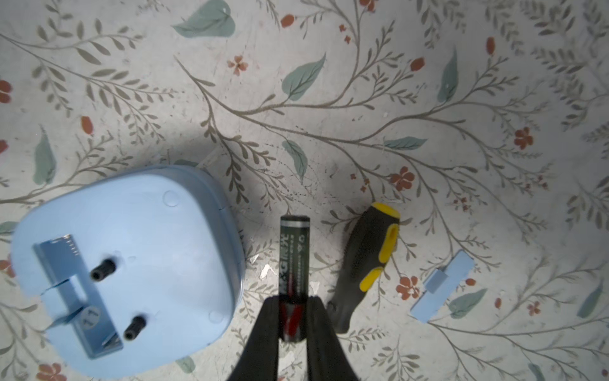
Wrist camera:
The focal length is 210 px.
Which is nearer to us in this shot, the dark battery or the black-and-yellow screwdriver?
The nearer one is the dark battery.
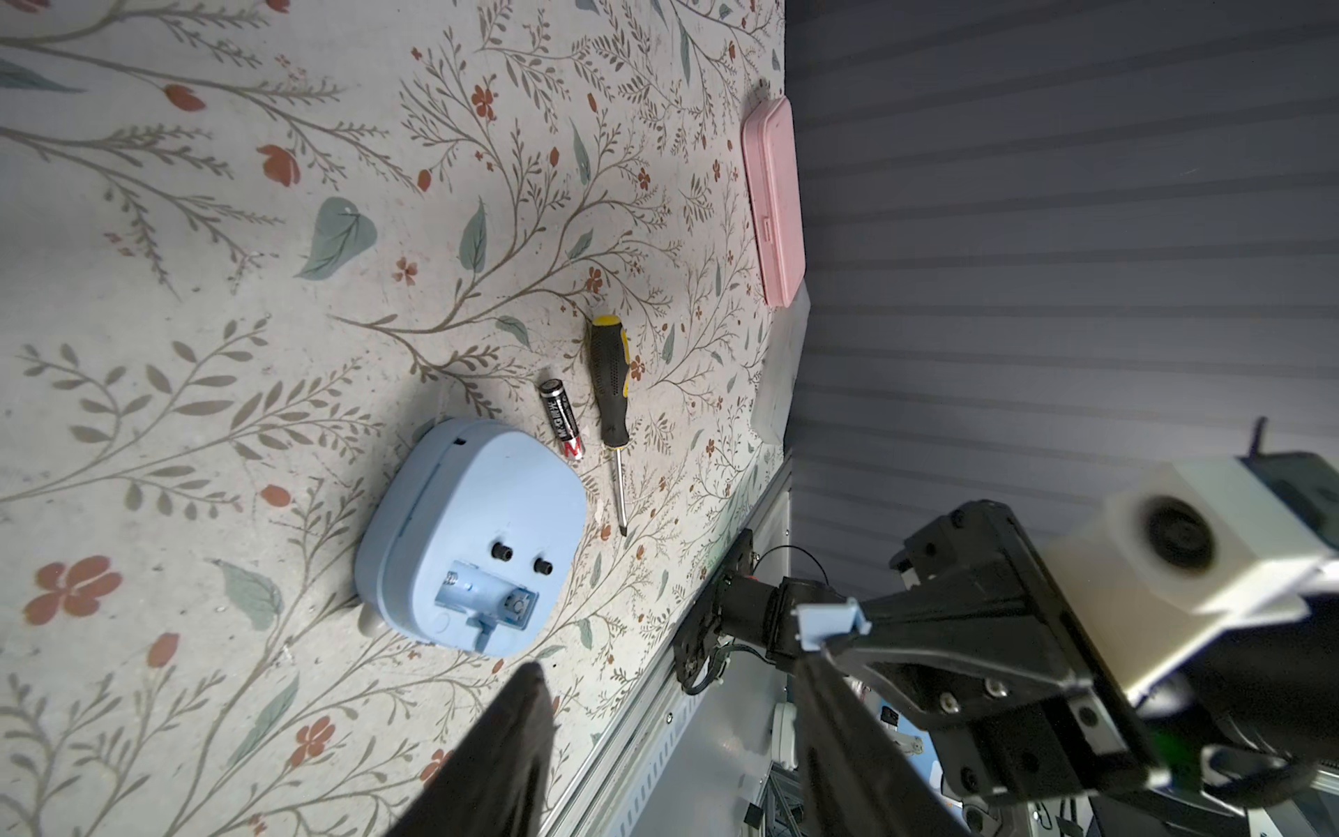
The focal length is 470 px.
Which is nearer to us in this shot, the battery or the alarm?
The nearer one is the alarm.
